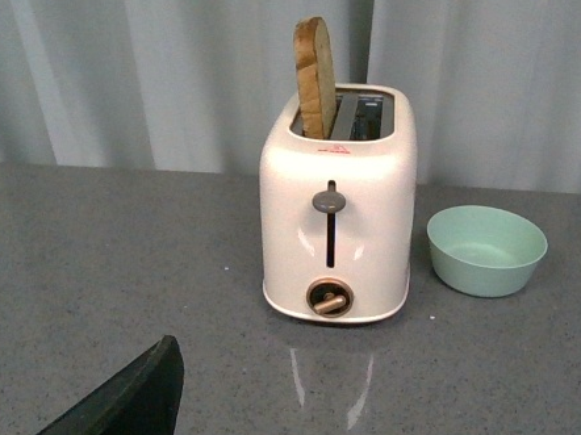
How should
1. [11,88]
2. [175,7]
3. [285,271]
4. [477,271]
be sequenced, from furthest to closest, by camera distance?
1. [11,88]
2. [175,7]
3. [477,271]
4. [285,271]

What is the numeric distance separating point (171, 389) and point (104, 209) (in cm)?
63.4

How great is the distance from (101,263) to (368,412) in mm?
338

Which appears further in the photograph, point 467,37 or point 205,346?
point 467,37

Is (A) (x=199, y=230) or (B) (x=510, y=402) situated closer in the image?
(B) (x=510, y=402)

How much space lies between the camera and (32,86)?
75.6 centimetres

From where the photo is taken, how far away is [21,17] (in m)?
0.68

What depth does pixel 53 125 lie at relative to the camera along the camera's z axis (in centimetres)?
76.6

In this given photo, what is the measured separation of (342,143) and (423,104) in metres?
0.32

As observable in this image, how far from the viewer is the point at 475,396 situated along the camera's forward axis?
15.32 inches

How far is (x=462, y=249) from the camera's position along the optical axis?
1.858 ft

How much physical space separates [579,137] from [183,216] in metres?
0.53

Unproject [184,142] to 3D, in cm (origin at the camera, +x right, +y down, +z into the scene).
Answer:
(-14.5, -10.3, 75.3)

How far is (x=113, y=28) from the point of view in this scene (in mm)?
698

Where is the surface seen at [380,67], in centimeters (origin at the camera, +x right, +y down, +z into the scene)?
(11.0, -18.2, 64.2)

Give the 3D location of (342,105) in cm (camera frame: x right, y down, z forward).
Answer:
(5.2, -11.0, 52.2)

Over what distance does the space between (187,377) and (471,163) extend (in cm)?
49.1

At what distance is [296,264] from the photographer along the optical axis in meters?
0.43

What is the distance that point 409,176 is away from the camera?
401 millimetres

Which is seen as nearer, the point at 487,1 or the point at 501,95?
the point at 487,1

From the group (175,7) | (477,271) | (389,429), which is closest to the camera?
(389,429)

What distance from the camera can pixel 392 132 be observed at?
0.44 meters

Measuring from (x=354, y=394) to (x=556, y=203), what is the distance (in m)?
0.45
